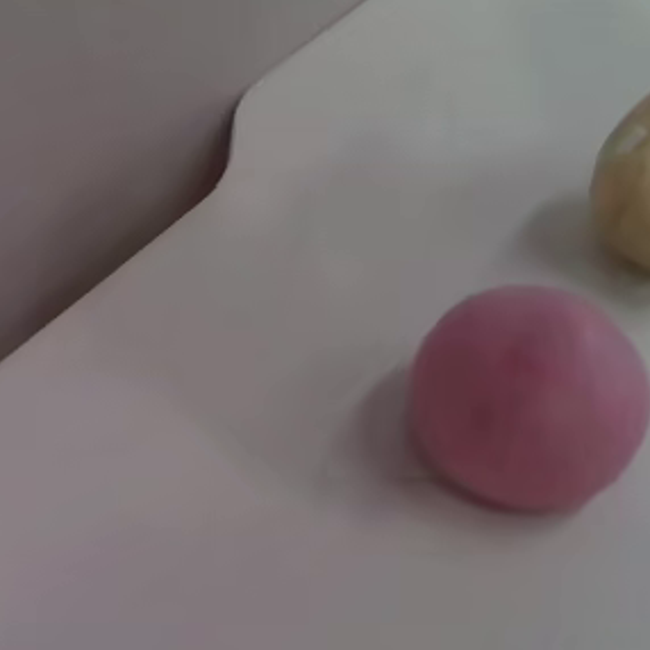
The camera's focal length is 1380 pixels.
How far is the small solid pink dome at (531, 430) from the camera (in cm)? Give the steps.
True size ≈ 6.2 cm
Endpoints: (531, 287), (531, 510)
Size in pixels = 510 - 287 = 223 px
Distance from the camera = focal length · true size / size in pixels = 1380 · 6.2 / 223 = 38.4 cm
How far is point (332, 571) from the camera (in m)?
0.370
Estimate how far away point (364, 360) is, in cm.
42.0
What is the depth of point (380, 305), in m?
0.435
